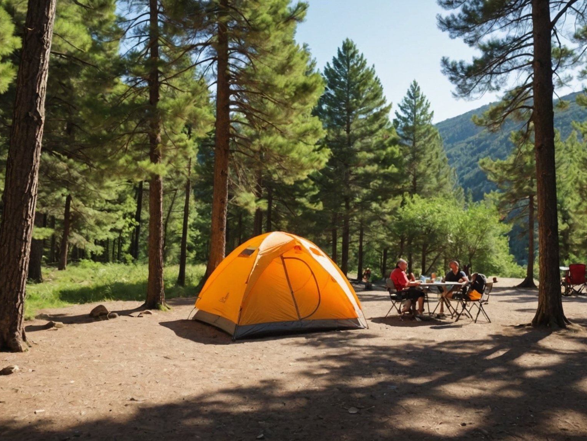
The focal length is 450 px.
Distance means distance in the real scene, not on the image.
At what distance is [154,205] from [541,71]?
871cm

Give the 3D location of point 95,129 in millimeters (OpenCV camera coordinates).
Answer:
(-4658, -2137, 10604)

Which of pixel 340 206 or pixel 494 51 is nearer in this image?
pixel 494 51

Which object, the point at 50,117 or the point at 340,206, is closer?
the point at 50,117

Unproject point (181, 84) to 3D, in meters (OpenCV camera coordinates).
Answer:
(-2.89, -3.51, 11.65)

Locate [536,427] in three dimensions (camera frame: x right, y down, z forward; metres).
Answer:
(2.09, 1.78, 3.93)

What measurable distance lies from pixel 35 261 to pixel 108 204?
31.5 ft

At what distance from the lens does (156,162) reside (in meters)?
10.8

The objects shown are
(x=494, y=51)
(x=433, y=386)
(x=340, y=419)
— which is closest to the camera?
(x=340, y=419)

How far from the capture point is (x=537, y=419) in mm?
4107

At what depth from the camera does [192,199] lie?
88.8ft

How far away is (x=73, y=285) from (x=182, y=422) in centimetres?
1281

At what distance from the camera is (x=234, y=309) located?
8.35m

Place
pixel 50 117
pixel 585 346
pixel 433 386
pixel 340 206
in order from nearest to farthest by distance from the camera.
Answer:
pixel 433 386 → pixel 585 346 → pixel 50 117 → pixel 340 206

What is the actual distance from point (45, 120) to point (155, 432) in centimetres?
1357

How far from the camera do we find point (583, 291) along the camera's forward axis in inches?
820

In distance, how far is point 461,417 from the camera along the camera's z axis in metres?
4.13

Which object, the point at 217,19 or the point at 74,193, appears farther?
the point at 74,193

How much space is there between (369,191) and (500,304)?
13.7m

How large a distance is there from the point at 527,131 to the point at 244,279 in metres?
7.46

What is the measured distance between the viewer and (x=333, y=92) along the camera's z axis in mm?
26375

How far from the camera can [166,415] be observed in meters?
4.16

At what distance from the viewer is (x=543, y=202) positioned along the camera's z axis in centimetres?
866
